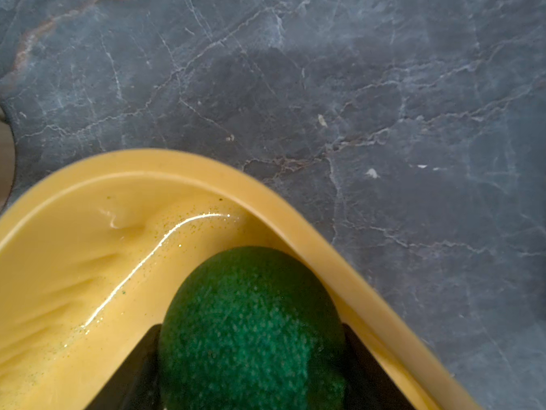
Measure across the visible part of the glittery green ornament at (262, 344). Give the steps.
Actual size ≈ 4.9 cm
Opposite edges: (158, 344), (344, 344)
Size in the image = 344 - 158 = 186 px
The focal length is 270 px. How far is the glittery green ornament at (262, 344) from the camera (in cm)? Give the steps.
Distance from the camera = focal length × actual size / size in the image = 270 × 4.9 / 186 = 7.1 cm
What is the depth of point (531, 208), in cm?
11.0
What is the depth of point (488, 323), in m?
0.112
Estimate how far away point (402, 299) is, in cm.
11.6
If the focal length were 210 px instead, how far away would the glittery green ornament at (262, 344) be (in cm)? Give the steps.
Distance from the camera = focal length × actual size / size in the image = 210 × 4.9 / 186 = 5.5 cm
